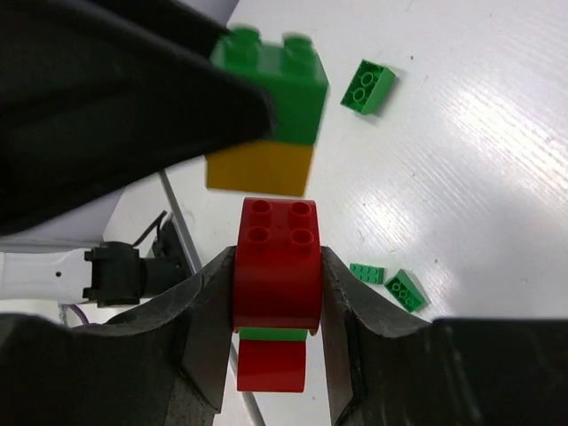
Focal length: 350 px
If someone said the yellow brick near column 259, row 166 is nearer the camera than the red lego near column 271, row 366, would they be wrong or right?
Answer:
Right.
If the rule is 'grab the yellow brick near column 259, row 166 unless it is closer to the camera than the red lego near column 271, row 366', should the yellow brick near column 259, row 166 be grabbed?
Answer:
No.
